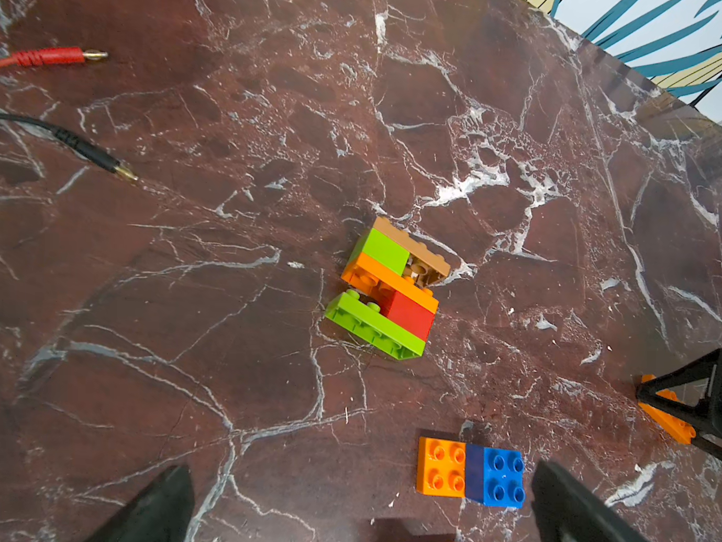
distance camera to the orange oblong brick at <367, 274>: 9 inches.
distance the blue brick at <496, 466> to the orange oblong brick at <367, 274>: 6 inches.
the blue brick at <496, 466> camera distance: 9 inches.
